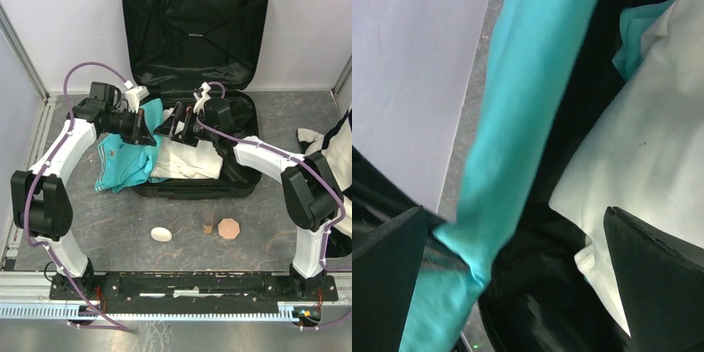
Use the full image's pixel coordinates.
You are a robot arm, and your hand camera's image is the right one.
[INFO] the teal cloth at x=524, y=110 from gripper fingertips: 47 millimetres
